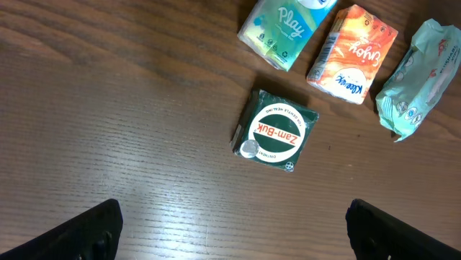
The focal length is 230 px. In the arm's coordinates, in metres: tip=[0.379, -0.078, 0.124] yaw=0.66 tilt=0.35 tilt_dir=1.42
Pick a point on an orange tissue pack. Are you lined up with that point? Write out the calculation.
Orange tissue pack: at (353, 54)
Going straight down, the gripper lands at: (195, 136)
Gap right in the picture ≈ 0.136 m
Gap up in the picture ≈ 0.076 m
Picture right, in the arm's axes = (cos(yaw), sin(yaw)) = (cos(0.66), sin(0.66)) = (0.790, 0.613)
Picture up, in the arm's axes = (-sin(yaw), cos(yaw)) = (-0.613, 0.790)
Move = gap right · picture right + gap up · picture up = 0.136 · (0.790, 0.613) + 0.076 · (-0.613, 0.790) = (0.061, 0.143) m
Target = tip + move = (0.379, -0.078) + (0.061, 0.143) = (0.440, 0.065) m
Distance to move = √(0.061² + 0.143²) = 0.155 m
Lined up (within 0.02 m)? 0.155 ≥ 0.02, so no
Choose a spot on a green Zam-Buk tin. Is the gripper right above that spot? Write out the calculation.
Green Zam-Buk tin: at (276, 132)
Going straight down, the gripper lands at: (195, 136)
Gap right in the picture ≈ 0.068 m
Gap up in the picture ≈ 0.008 m
Picture right, in the arm's axes = (cos(yaw), sin(yaw)) = (cos(0.66), sin(0.66)) = (0.790, 0.613)
Picture up, in the arm's axes = (-sin(yaw), cos(yaw)) = (-0.613, 0.790)
Move = gap right · picture right + gap up · picture up = 0.068 · (0.790, 0.613) + 0.008 · (-0.613, 0.790) = (0.049, 0.048) m
Target = tip + move = (0.379, -0.078) + (0.049, 0.048) = (0.428, -0.030) m
Distance to move = √(0.049² + 0.048²) = 0.069 m
Lined up (within 0.02 m)? 0.069 ≥ 0.02, so no
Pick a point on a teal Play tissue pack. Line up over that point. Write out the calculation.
Teal Play tissue pack: at (284, 25)
Going straight down, the gripper lands at: (195, 136)
Gap right in the picture ≈ 0.068 m
Gap up in the picture ≈ 0.094 m
Picture right, in the arm's axes = (cos(yaw), sin(yaw)) = (cos(0.66), sin(0.66)) = (0.790, 0.613)
Picture up, in the arm's axes = (-sin(yaw), cos(yaw)) = (-0.613, 0.790)
Move = gap right · picture right + gap up · picture up = 0.068 · (0.790, 0.613) + 0.094 · (-0.613, 0.790) = (-0.004, 0.116) m
Target = tip + move = (0.379, -0.078) + (-0.004, 0.116) = (0.375, 0.038) m
Distance to move = √((-0.004)² + 0.116²) = 0.116 m
Lined up before moving (within 0.02 m)? 0.116 ≥ 0.02, so no
